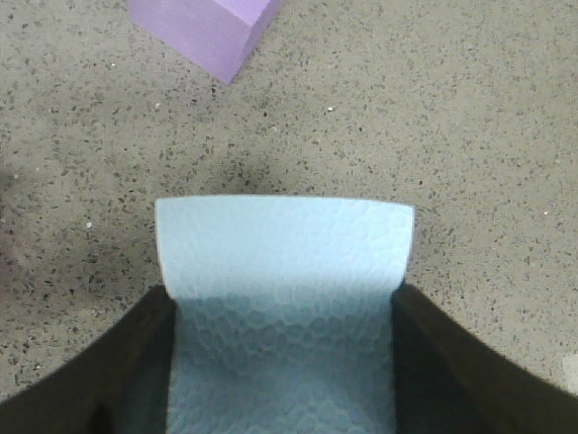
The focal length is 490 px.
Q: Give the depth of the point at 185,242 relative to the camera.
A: around 10.9 cm
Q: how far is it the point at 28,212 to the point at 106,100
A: around 6.4 cm
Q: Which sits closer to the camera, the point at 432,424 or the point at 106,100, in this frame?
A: the point at 432,424
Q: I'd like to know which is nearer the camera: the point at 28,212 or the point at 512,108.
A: the point at 28,212
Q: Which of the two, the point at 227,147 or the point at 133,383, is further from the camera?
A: the point at 227,147
